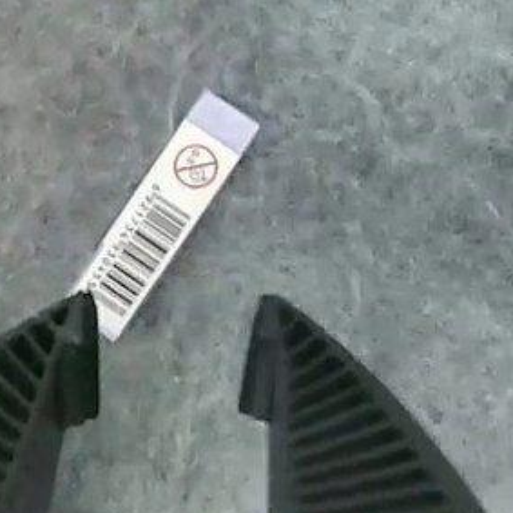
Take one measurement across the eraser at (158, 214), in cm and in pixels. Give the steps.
Actual size ≈ 1.8 cm
Endpoints: (130, 195), (189, 235)
Size in the image = √((189 − 130)² + (235 − 195)²) = 71 px
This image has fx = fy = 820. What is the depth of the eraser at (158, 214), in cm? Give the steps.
Depth = focal length × actual size / size in the image = 820 × 1.8 / 71 = 20.8 cm
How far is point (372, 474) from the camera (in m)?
0.094
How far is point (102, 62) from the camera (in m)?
0.209
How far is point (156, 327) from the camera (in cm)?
20.1
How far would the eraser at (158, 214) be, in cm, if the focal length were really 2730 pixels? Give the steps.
Depth = focal length × actual size / size in the image = 2730 × 1.8 / 71 = 69.2 cm
